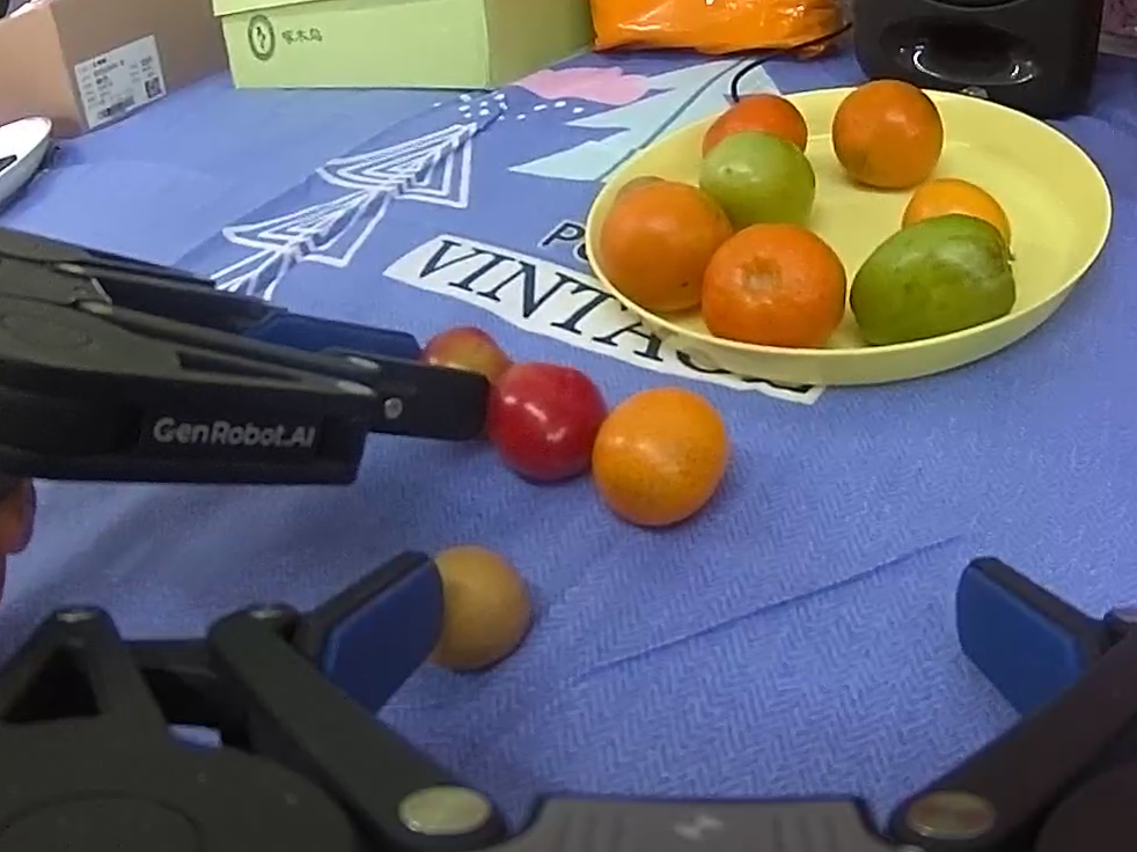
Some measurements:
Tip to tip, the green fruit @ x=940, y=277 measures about 1.8 inches.
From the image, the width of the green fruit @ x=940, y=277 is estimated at 1.2 inches.
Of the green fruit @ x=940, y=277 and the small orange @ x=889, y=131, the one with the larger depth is the small orange.
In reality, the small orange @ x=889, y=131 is 1.7 inches wide.
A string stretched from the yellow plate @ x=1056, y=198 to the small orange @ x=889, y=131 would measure 2.7 inches.
